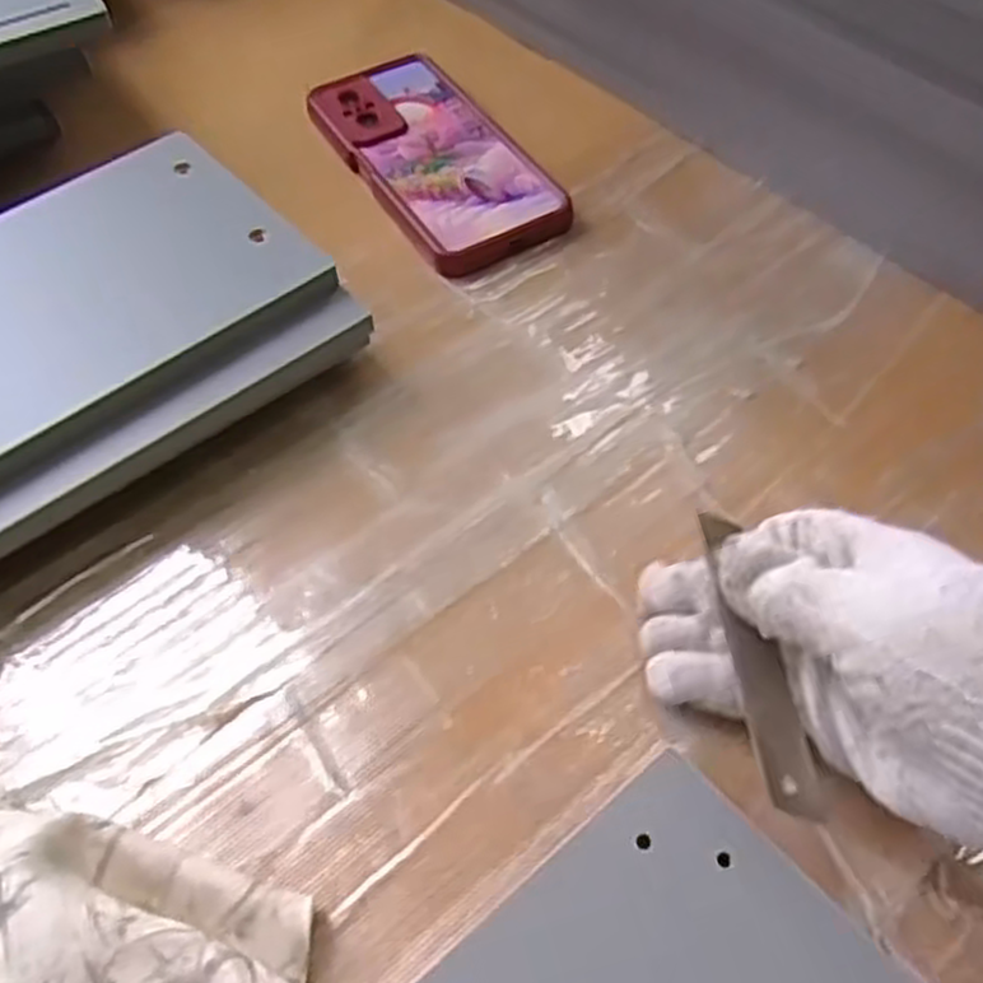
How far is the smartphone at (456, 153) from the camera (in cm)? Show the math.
Edge pixels: (362, 70), (517, 253)
Actual size parallel to the image plane ~ 12.8 cm
Apparent size = sqrt((517 - 362)**2 + (253 - 70)**2) = 240 px
Focal length ~ 980 px
Depth = focal length * actual size / apparent size = 980 * 12.8 / 240 = 52.3 cm
